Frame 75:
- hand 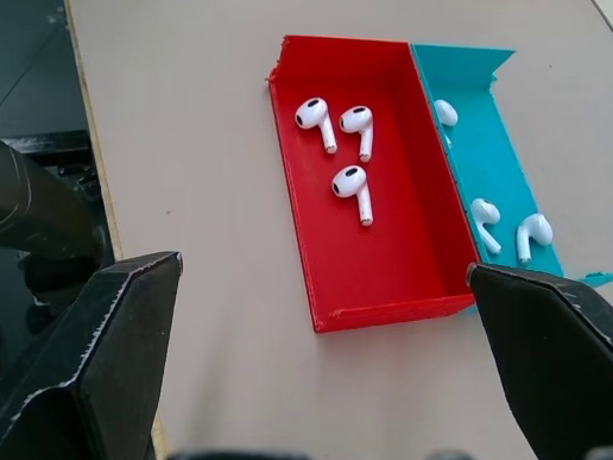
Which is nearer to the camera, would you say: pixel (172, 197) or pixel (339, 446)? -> pixel (339, 446)
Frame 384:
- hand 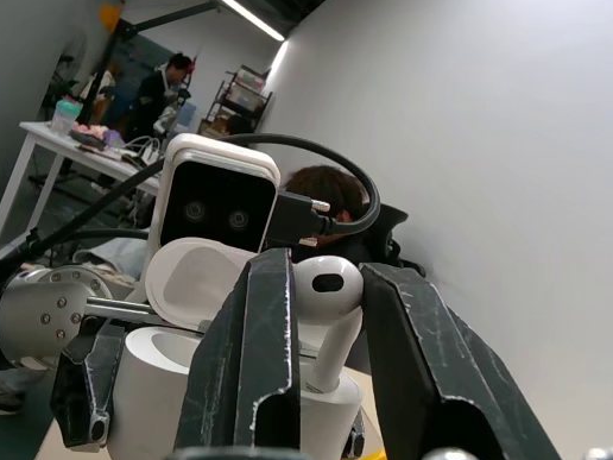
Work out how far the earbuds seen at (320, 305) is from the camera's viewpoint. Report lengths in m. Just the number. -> 0.10
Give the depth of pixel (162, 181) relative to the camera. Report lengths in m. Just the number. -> 0.18
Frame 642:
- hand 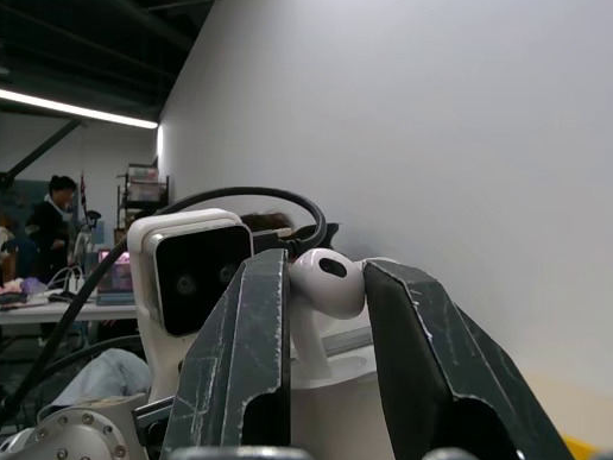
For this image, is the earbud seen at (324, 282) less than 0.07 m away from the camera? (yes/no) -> no
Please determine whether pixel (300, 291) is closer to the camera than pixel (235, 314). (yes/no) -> no
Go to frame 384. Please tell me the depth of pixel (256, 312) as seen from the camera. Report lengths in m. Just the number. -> 0.07
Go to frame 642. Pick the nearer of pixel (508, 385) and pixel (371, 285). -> pixel (508, 385)
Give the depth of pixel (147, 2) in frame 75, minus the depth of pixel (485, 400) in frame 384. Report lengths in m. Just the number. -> 0.22
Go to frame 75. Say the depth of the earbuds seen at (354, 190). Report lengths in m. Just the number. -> 0.24
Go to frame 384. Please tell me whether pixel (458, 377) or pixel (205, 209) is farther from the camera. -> pixel (205, 209)
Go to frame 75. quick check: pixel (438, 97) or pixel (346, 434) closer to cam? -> pixel (346, 434)
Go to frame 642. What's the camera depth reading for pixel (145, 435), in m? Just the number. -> 0.22
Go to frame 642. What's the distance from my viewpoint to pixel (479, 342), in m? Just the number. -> 0.07
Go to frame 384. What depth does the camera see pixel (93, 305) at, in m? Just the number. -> 0.15
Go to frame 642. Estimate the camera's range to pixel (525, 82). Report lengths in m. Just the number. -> 0.93
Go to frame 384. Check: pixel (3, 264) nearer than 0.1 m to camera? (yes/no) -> no
